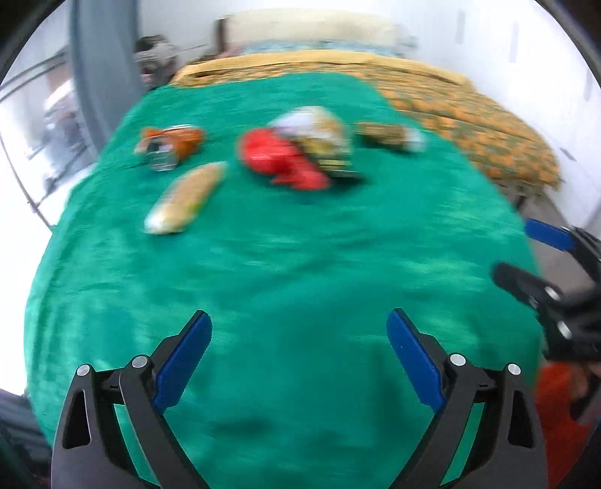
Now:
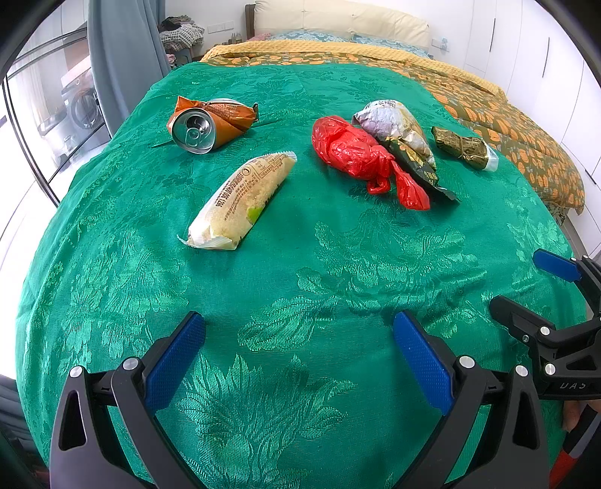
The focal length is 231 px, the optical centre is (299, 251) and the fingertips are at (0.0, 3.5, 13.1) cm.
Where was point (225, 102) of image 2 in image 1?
[181, 128]
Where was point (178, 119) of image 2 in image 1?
[147, 145]
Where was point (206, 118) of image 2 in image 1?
[167, 142]
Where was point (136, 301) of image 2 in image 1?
[113, 273]
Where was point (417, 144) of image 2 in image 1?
[328, 139]
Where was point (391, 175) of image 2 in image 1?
[297, 167]
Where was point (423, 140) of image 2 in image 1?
[339, 135]
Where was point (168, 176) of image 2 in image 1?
[141, 189]
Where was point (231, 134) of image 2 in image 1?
[187, 152]
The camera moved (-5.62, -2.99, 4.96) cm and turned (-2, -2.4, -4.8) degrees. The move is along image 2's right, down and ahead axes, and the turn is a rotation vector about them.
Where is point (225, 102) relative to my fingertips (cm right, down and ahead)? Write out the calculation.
In image 1: (181, 128)
Lens distortion: too large to triangulate
Depth ~ 19.1 cm
Right of the camera ~ -7.6 cm
Down from the camera ~ -15.2 cm
From the fingertips = (right, down, depth) - fingertips = (-7.6, -15.2, 19.1) - (0.0, 3.5, 13.1) = (-7.6, -18.7, 6.0) cm
Between the fingers? no
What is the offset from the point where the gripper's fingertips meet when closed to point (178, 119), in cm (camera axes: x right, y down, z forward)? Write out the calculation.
In image 1: (147, 145)
Lens distortion: too large to triangulate
Depth ~ 17.0 cm
Right of the camera ~ -11.5 cm
Down from the camera ~ -12.6 cm
From the fingertips = (right, down, depth) - fingertips = (-11.5, -12.6, 17.0) - (0.0, 3.5, 13.1) = (-11.5, -16.1, 3.9) cm
Between the fingers? no
